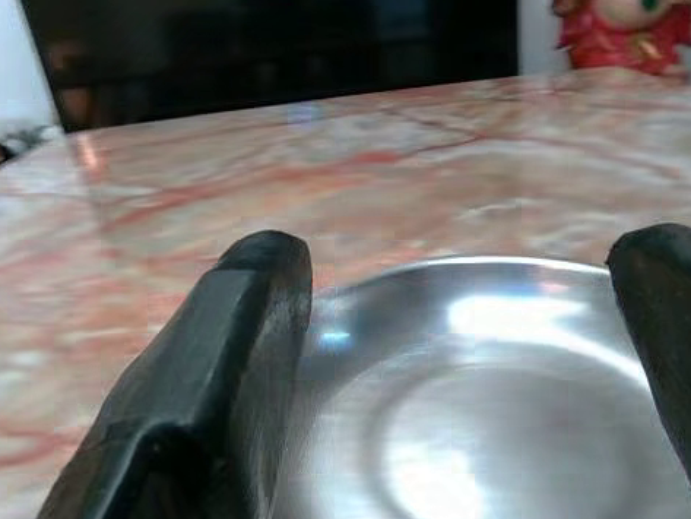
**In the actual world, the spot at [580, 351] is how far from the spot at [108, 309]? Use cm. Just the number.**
26.3

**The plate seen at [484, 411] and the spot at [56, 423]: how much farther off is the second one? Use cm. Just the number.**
4.1

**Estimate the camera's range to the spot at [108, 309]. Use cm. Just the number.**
35.0

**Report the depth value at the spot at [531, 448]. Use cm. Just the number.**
19.5

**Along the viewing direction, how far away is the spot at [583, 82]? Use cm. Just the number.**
81.4

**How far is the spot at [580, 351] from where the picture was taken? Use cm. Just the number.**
22.9

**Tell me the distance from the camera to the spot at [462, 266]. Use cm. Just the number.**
25.7

